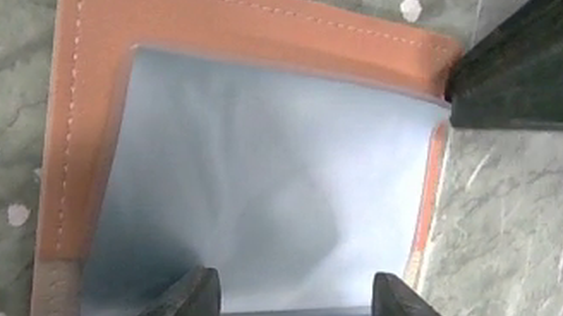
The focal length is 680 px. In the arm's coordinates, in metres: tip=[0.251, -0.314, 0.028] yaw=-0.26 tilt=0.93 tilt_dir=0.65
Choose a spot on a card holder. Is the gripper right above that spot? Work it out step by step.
Card holder: pixel (258, 170)
Where the gripper would land: (266, 270)
Offset right in the picture ~ -0.002 m
Offset up in the picture ~ 0.024 m
Picture right, in the arm's axes = (cos(yaw), sin(yaw)) = (cos(-0.26), sin(-0.26)) = (0.966, -0.257)
Picture up, in the arm's axes = (-sin(yaw), cos(yaw)) = (0.257, 0.966)
Move = offset right * picture right + offset up * picture up = -0.002 * (0.966, -0.257) + 0.024 * (0.257, 0.966) = (0.004, 0.024) m
Target = tip + move = (0.251, -0.314) + (0.004, 0.024) = (0.255, -0.290) m
Length of the move = sqrt(0.004**2 + 0.024**2) = 0.024 m
Lined up (within 0.02 m)? 0.024 >= 0.02, so no
